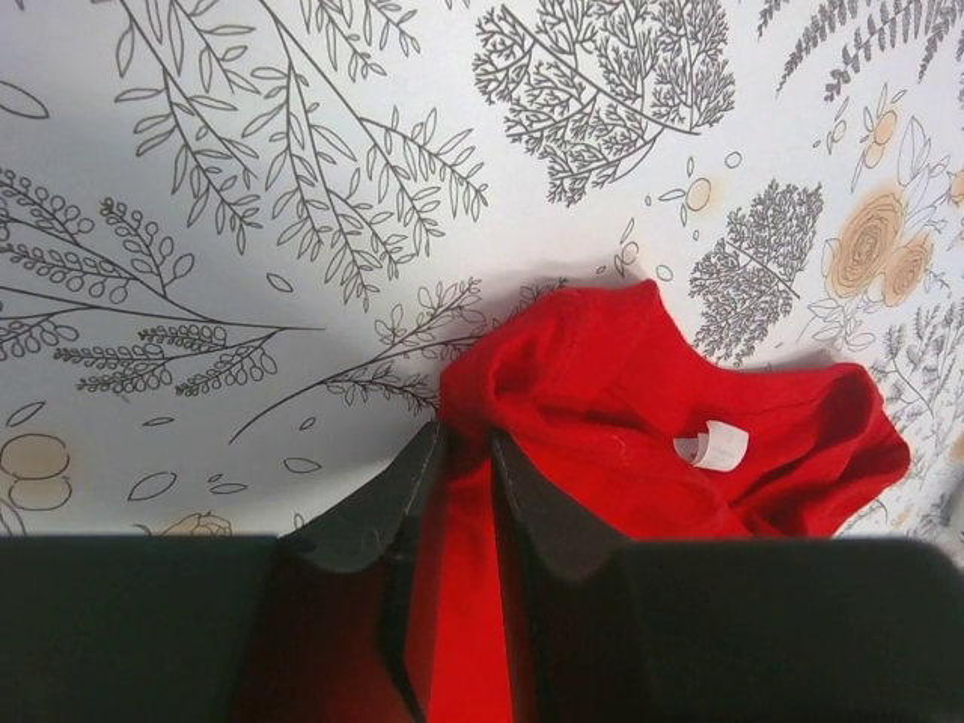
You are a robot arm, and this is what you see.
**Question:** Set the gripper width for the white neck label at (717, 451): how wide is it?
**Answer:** 1.6cm

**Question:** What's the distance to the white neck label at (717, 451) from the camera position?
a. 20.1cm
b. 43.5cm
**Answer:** a

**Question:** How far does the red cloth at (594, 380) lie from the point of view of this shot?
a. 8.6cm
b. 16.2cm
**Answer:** b

